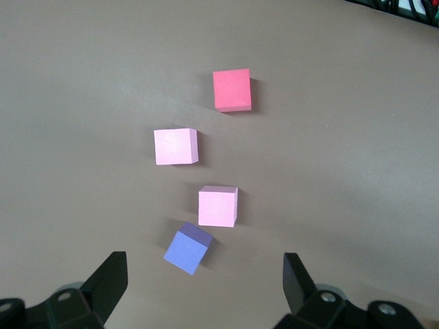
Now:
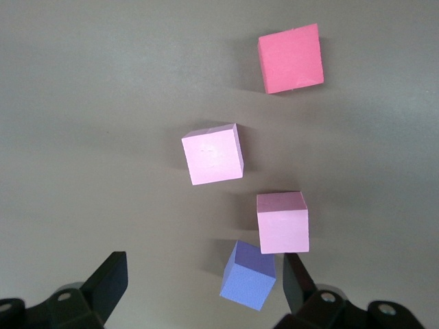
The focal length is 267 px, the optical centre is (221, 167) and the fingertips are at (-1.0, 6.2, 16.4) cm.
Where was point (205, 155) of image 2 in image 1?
[168, 144]
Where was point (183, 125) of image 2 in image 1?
[159, 126]
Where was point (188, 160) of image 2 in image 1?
[156, 146]
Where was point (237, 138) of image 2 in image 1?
[195, 139]
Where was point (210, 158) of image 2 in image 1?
[171, 147]
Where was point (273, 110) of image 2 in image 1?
[223, 124]
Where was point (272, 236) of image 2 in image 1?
[208, 211]
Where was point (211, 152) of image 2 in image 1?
[172, 142]
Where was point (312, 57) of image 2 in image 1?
[244, 88]
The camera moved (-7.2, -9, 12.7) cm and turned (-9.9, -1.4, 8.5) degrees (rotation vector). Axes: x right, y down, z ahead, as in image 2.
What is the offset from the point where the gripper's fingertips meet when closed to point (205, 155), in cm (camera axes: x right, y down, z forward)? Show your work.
In image 1: (168, 144)
Lens distortion: small
Without the rotation = (168, 144) rotated by (9.9, 1.4, -8.5) degrees = (167, 105)
Shift in y = 105 - 155 = -50 px
Pixels from centre = 105 - 167 = -62 px
Depth = (focal length · move down - pixels from centre · move ahead) / shift = (267 · (-9) - (-62) · 12.7) / (-50) = (-2403 - (-787.4)) / (-50) = -1615.6 / (-50) = 32.3 cm
Right of the camera = (x - centre x) · depth / focal length = (205 - 221) · 32.3 / 267 = -1.9 cm
Down from the camera = (y - centre y) · depth / focal length = (155 - 167) · 32.3 / 267 = -1.5 cm
Offset = (right, down, depth) - fingertips = (-1.9, -1.5, 32.3) - (-1.0, 6.2, 16.4) = (-0.9, -7.7, 15.9) cm
Between the fingers? no
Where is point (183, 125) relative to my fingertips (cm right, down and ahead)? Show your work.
In image 1: (159, 126)
Lens distortion: small
Without the rotation = (159, 126) rotated by (9.9, 1.4, -8.5) degrees = (154, 87)
Shift in y = 87 - 125 = -38 px
Pixels from centre = 87 - 167 = -80 px
Depth = (focal length · move down - pixels from centre · move ahead) / shift = (267 · (-9) - (-80) · 12.7) / (-38) = (-2403 - (-1016)) / (-38) = -1387 / (-38) = 36.5 cm
Right of the camera = (x - centre x) · depth / focal length = (183 - 221) · 36.5 / 267 = -5.2 cm
Down from the camera = (y - centre y) · depth / focal length = (125 - 167) · 36.5 / 267 = -5.7 cm
Offset = (right, down, depth) - fingertips = (-5.2, -5.7, 36.5) - (-1.0, 6.2, 16.4) = (-4.2, -11.9, 20.1) cm
Between the fingers? no
